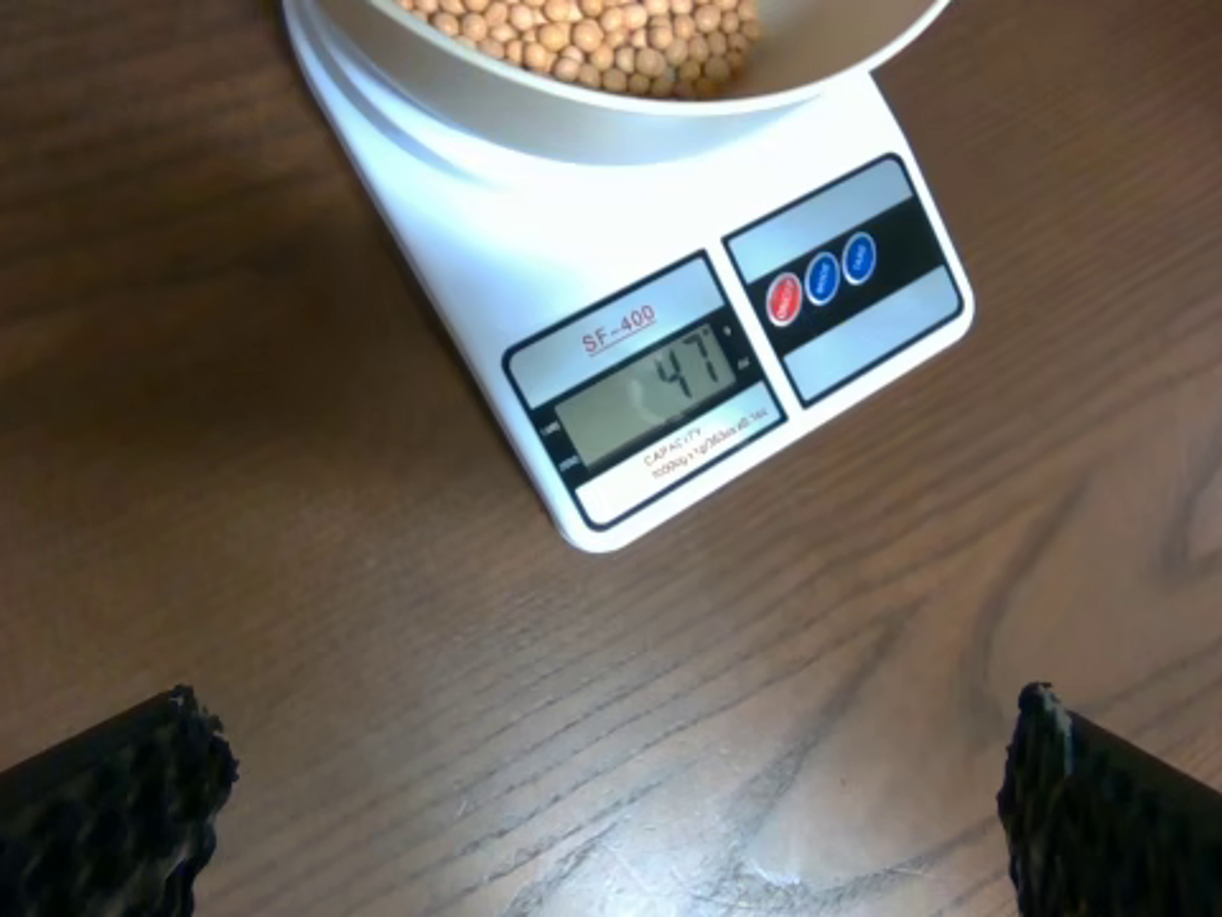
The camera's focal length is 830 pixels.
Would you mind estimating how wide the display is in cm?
1.9 cm

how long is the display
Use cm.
5.1 cm

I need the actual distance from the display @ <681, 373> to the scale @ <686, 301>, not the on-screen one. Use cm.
2.0 cm

